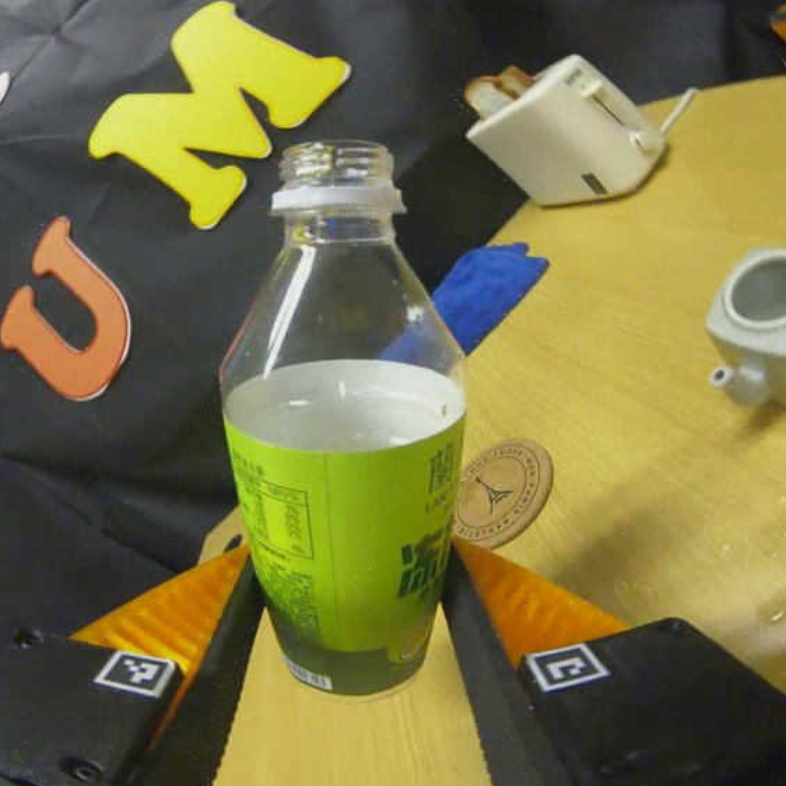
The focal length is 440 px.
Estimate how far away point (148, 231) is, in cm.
57.4
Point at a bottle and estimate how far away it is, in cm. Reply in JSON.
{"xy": [341, 367], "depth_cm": 8.6}
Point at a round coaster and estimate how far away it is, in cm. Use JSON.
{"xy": [504, 488], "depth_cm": 28.4}
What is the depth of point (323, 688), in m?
0.11
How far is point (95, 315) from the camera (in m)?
0.63
